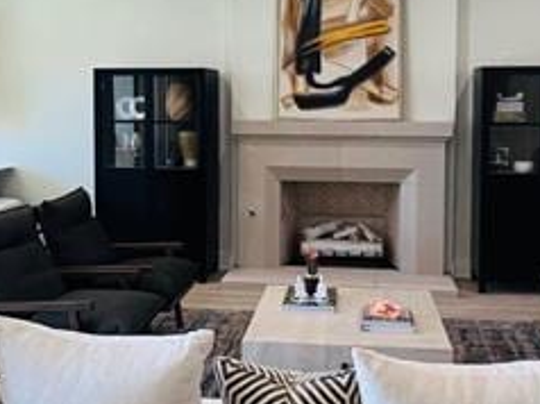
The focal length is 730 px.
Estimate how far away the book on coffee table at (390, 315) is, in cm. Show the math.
Opposite edges: (360, 316), (414, 316)
True size ≈ 24.8 cm
Size in the image = 414 - 360 = 54 px
Depth = focal length · true size / size in the image = 730 · 24.8 / 54 = 335.3 cm
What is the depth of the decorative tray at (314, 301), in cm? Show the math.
Opposite edges: (283, 296), (338, 299)
True size ≈ 28.2 cm
Size in the image = √((338 - 283)² + (299 - 296)²) = 55 px
Depth = focal length · true size / size in the image = 730 · 28.2 / 55 = 374.3 cm
